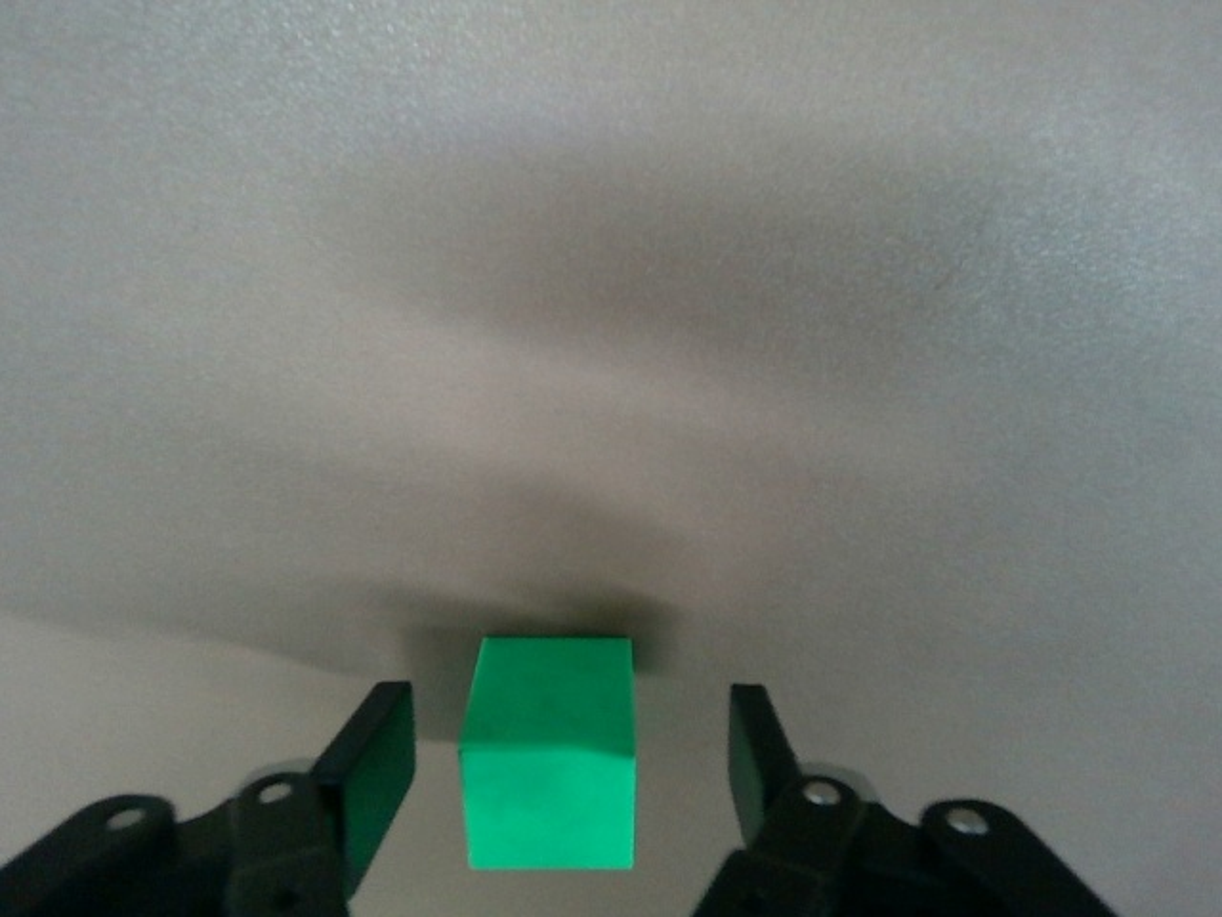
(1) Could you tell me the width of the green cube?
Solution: For the green cube, the width is 3.2 centimetres.
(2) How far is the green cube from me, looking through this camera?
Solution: The depth of the green cube is 13.5 centimetres.
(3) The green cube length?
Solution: The physical length of the green cube comes to roughly 4.6 centimetres.
